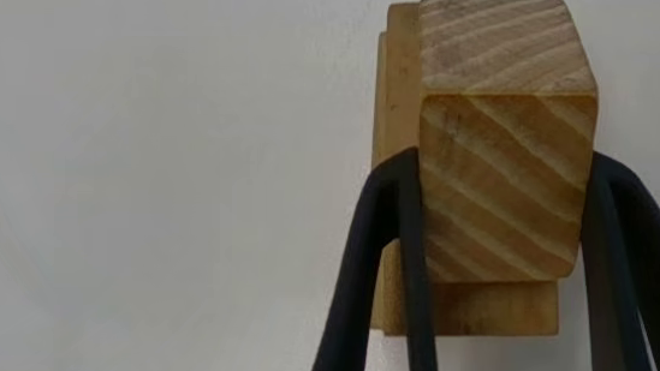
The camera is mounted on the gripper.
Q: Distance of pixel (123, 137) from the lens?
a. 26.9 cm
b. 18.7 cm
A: b
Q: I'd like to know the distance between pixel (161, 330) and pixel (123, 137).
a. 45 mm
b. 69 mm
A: a
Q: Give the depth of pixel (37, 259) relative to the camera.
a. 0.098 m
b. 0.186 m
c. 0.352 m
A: b
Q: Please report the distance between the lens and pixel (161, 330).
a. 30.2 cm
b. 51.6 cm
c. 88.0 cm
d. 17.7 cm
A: d
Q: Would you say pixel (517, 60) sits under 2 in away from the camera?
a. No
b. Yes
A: a
